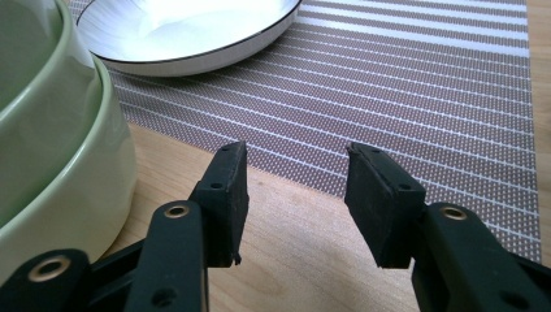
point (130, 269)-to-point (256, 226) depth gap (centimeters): 6.6
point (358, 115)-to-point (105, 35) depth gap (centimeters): 5.8
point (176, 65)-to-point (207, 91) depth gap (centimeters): 2.6
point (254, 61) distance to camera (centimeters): 21.6
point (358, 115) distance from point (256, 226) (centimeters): 9.1
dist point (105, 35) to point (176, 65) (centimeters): 10.6
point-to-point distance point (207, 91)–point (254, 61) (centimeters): 4.5
